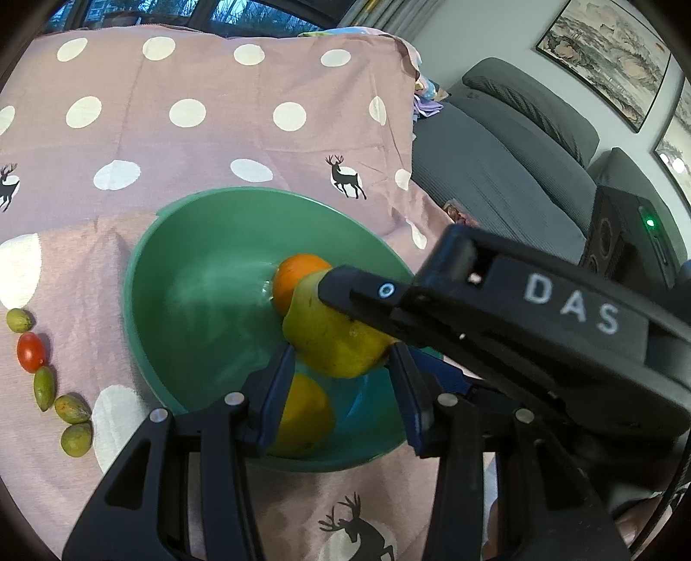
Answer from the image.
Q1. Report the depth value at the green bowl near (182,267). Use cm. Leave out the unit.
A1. 16.8

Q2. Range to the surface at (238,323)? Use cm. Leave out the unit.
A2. 19.0

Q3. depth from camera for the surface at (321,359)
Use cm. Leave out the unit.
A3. 11.2

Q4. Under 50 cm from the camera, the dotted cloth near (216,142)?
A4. Yes.

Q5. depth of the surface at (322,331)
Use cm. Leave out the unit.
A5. 10.8

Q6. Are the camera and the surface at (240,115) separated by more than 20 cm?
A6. Yes.

